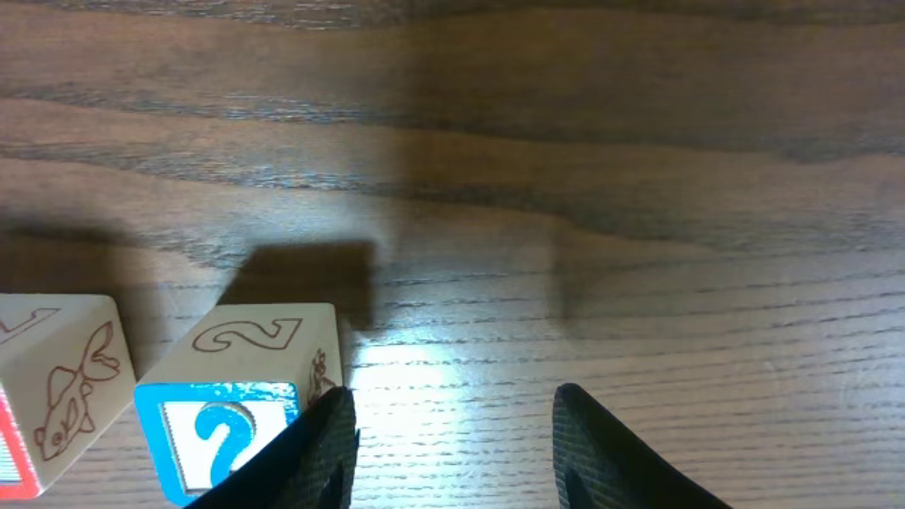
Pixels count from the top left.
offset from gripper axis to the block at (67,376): left: 8 cm / up: 1 cm
